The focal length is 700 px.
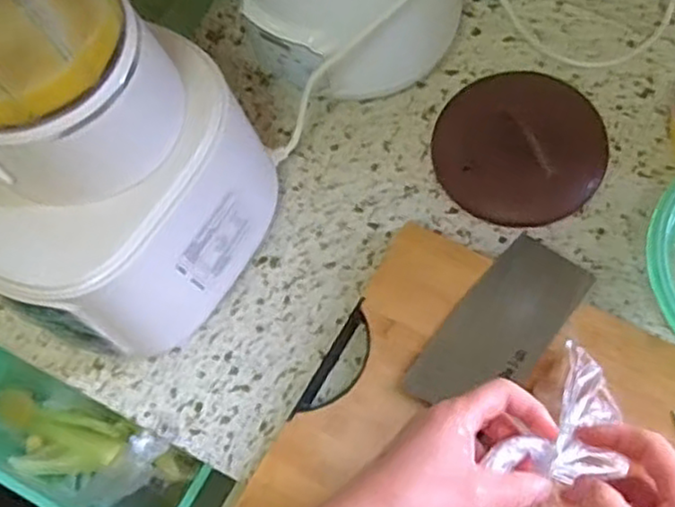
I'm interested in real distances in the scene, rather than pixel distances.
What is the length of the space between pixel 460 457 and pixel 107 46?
12.91 inches

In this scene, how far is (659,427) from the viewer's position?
1.722 ft

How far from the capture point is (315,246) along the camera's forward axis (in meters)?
0.682

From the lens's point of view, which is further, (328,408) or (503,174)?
(503,174)

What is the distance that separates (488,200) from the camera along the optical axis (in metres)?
0.660

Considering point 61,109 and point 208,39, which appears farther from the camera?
point 208,39

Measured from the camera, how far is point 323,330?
0.645 m

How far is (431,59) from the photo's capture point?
698 mm

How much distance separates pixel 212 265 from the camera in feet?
2.019

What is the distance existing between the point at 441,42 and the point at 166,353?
15.23 inches

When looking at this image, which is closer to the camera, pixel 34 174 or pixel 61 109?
pixel 61 109

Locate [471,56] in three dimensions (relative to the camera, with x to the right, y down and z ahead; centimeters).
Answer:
(14.4, -20.6, 73.5)

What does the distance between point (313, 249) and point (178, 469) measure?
23.6cm

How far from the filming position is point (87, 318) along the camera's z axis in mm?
551

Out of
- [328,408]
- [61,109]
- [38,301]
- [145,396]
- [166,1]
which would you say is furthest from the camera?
[166,1]

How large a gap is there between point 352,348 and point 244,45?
35.6 centimetres

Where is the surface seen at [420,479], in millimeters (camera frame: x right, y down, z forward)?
(43, 116, 350)

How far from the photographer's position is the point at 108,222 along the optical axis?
529mm

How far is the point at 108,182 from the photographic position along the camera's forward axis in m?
0.555

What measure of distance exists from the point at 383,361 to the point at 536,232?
0.628 feet

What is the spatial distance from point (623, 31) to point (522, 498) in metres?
0.534

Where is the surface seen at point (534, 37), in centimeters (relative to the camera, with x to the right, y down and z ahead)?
(20.9, -22.6, 72.7)

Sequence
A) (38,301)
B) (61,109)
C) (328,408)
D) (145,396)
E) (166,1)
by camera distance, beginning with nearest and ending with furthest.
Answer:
(61,109), (38,301), (328,408), (145,396), (166,1)
